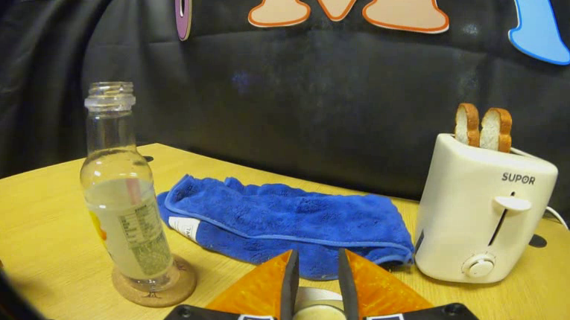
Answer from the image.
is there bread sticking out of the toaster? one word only yes
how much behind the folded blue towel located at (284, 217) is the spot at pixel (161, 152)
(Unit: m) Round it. Roughly 0.38 m.
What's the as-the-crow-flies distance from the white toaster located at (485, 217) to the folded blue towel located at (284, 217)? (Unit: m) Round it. Around 0.24 m.
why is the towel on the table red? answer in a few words it's not red, it's blue
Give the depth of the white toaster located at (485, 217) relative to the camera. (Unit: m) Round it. 0.15 m from the camera.
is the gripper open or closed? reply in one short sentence the gripper is open.
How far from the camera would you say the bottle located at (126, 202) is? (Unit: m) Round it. Looks like 0.14 m.
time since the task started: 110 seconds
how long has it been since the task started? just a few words 110 seconds
